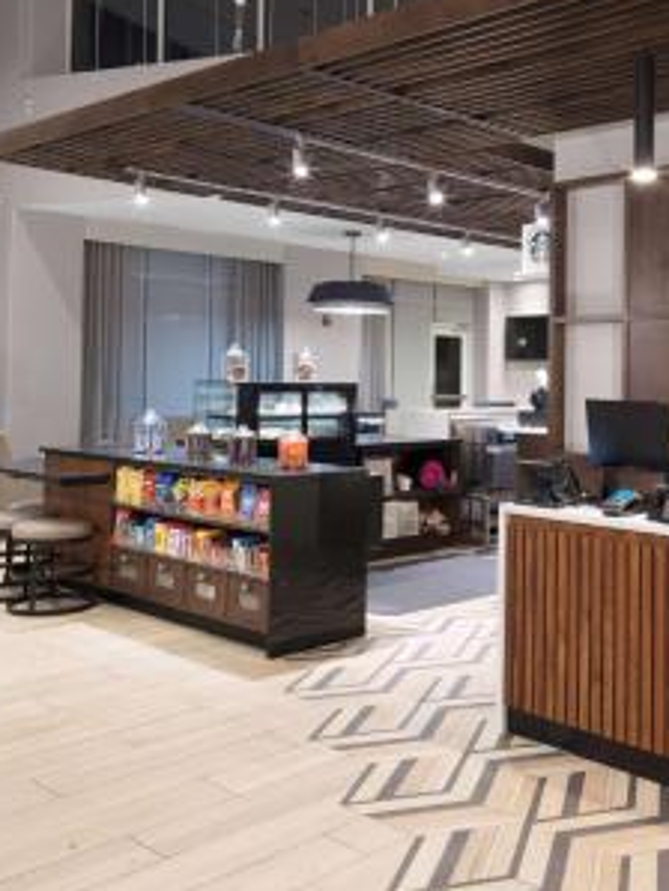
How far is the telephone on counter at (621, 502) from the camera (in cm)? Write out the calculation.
Edge pixels: (601, 507), (648, 498)
Actual size ≈ 18.9 cm
Apparent size = √((648 - 601)² + (507 - 498)²) = 48 px
Focal length ≈ 1040 px
Distance from the camera = focal length · actual size / apparent size = 1040 · 18.9 / 48 = 409.5 cm
